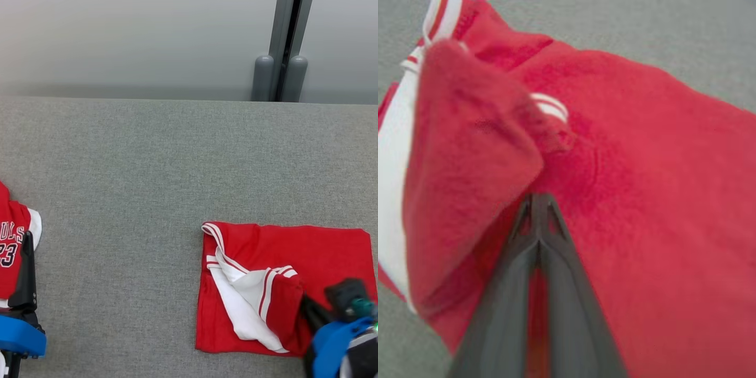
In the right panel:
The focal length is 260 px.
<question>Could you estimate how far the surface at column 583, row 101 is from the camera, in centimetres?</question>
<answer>~14.5 centimetres.</answer>
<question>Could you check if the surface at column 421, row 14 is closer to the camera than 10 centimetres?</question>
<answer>Nope.</answer>
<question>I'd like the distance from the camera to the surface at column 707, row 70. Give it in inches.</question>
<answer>~7.2 inches.</answer>
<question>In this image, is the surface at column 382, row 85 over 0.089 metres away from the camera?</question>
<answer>Yep.</answer>
